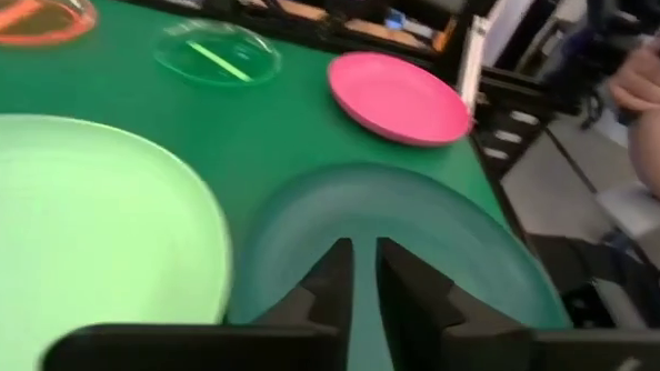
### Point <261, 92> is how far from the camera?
42.4cm

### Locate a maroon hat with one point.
I can't answer that: there isn't a maroon hat in the photo.

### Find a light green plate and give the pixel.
<82, 241>

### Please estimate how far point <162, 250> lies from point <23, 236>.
7.9cm

